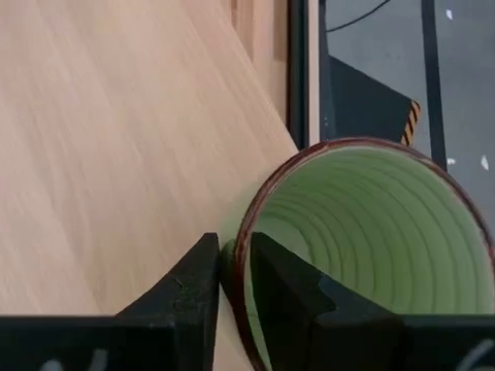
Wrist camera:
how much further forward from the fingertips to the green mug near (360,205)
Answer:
1.1 in
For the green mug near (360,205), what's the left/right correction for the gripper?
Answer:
2.0 in to the right
